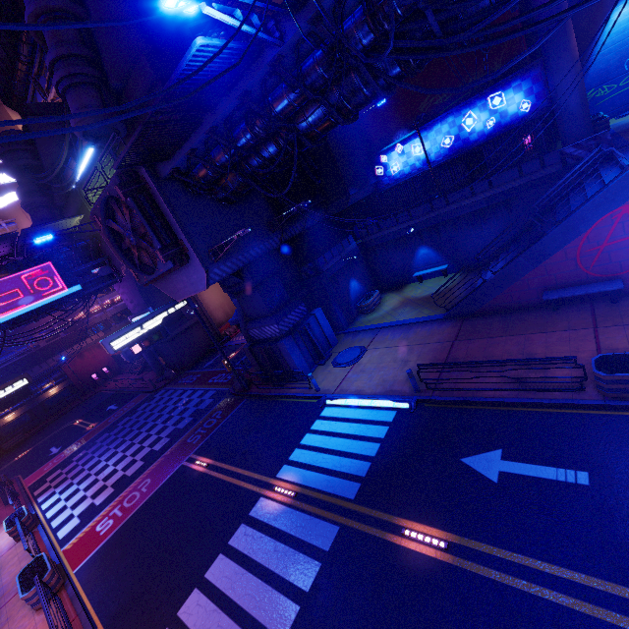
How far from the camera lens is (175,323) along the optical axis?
3300 centimetres

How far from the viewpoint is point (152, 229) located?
524 inches

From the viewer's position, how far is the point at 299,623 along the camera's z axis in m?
7.56

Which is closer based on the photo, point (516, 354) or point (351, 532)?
point (351, 532)

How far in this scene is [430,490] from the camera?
901cm

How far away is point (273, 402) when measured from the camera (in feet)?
58.8

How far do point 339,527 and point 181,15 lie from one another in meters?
28.8

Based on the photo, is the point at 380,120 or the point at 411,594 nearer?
the point at 411,594

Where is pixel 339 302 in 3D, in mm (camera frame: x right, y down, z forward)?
(1738, -852, 21812)

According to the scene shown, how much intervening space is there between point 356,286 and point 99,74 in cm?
1932

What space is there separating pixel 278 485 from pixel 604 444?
10115 millimetres

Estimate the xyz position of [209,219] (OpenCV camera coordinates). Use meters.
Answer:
(-4.95, -4.48, 14.86)

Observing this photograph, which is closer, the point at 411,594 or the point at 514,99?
the point at 411,594

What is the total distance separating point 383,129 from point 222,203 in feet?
59.1

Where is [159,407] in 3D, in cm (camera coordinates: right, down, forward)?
(-1286, 772, 2612)

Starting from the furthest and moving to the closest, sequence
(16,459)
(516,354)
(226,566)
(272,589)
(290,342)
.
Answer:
(16,459) → (290,342) → (516,354) → (226,566) → (272,589)

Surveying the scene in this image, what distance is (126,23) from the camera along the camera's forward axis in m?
2.46

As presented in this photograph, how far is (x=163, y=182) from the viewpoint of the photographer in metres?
13.5

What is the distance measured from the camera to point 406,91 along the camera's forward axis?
79.4 ft

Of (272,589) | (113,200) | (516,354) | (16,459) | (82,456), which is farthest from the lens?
(16,459)

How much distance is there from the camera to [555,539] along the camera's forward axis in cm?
677

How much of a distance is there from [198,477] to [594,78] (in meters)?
36.5

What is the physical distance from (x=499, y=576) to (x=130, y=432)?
25214mm
